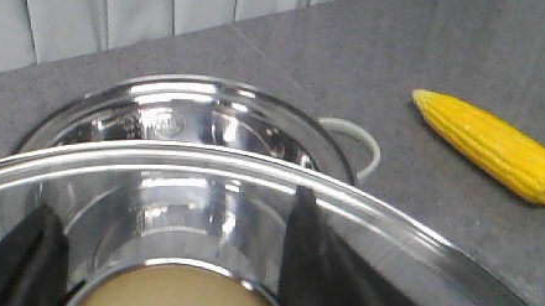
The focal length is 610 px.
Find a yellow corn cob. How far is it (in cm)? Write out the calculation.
Location: (514, 159)
Edge pixels: (474, 163), (503, 120)
Span in pixels = sqrt((503 - 474)^2 + (163 - 120)^2) = 52 px
True span ≈ 4.9 cm
Distance = focal length * true span / span in pixels = 610 * 4.9 / 52 = 57.5 cm
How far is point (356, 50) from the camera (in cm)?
79.6
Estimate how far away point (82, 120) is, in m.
0.466
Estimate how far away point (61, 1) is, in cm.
72.5
